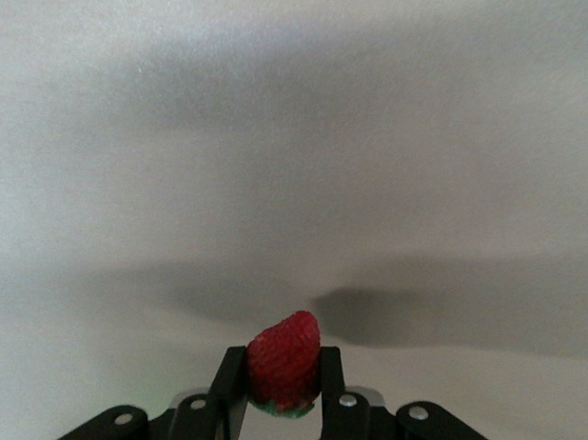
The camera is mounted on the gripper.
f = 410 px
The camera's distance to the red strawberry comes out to 14.2 cm.
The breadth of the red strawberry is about 2.5 cm.
